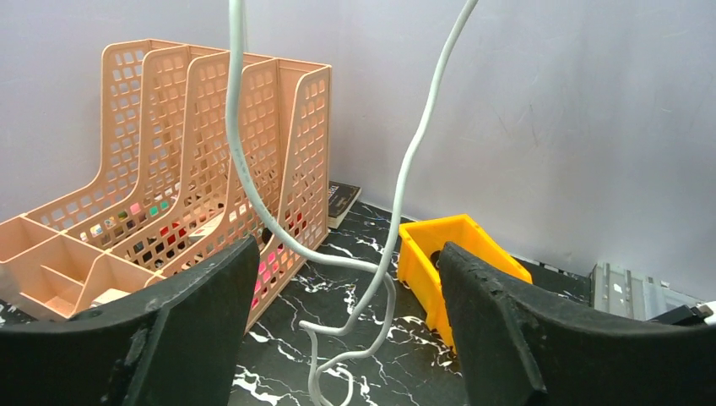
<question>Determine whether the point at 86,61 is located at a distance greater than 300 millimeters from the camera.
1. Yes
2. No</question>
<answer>1</answer>
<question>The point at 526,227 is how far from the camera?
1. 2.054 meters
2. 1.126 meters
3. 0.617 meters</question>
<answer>3</answer>
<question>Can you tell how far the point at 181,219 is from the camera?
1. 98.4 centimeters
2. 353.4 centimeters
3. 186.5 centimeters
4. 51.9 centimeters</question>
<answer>4</answer>
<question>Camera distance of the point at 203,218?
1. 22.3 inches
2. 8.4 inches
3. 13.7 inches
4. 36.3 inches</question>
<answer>1</answer>
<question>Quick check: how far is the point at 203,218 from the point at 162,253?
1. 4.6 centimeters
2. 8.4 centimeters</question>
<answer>2</answer>
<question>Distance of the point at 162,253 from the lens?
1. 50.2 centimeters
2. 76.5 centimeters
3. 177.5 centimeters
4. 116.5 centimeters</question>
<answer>1</answer>
